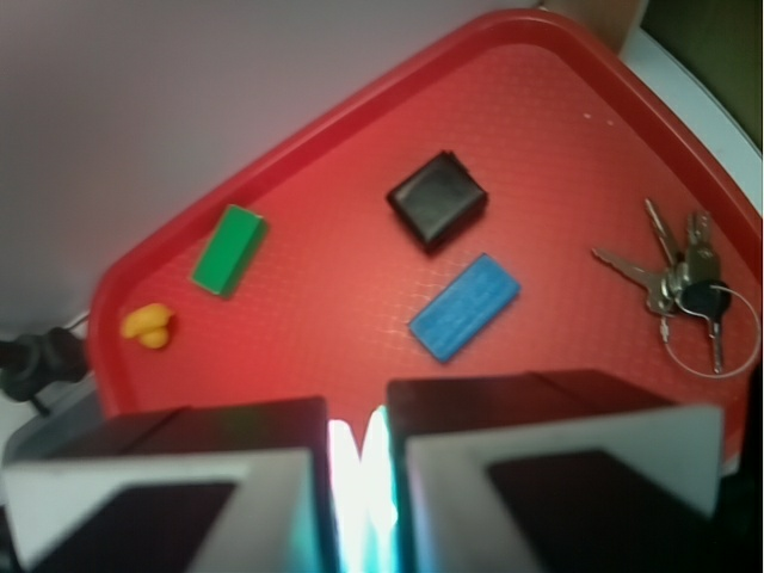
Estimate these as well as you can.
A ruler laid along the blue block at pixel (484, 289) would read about 2.4 in.
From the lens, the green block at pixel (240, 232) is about 10.3 in away.
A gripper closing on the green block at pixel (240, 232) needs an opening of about 1.2 in.
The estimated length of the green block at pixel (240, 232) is 2.3 in.
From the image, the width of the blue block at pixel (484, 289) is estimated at 1.2 in.
